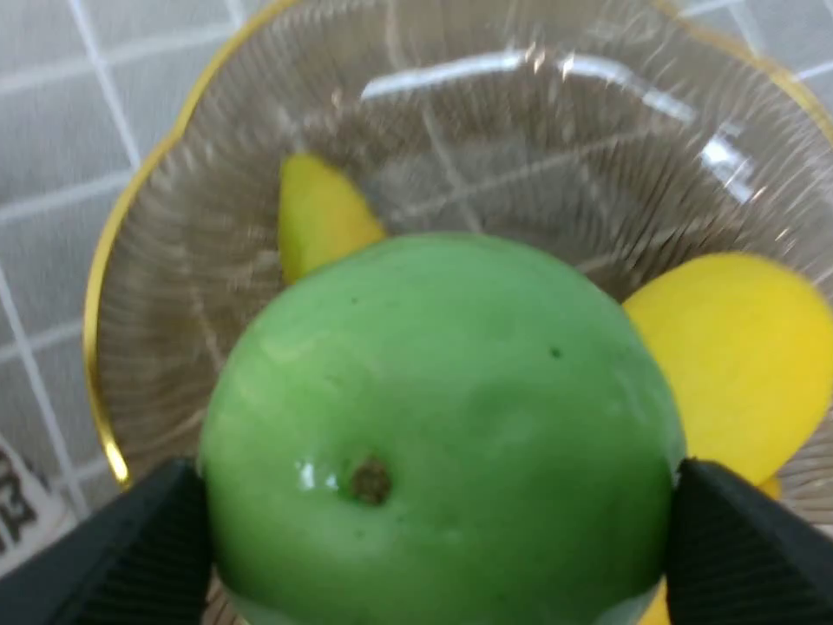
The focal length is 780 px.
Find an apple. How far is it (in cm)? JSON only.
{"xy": [442, 437], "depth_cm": 8.9}
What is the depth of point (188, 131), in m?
0.217
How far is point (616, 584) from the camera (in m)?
0.097
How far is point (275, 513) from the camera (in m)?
0.093
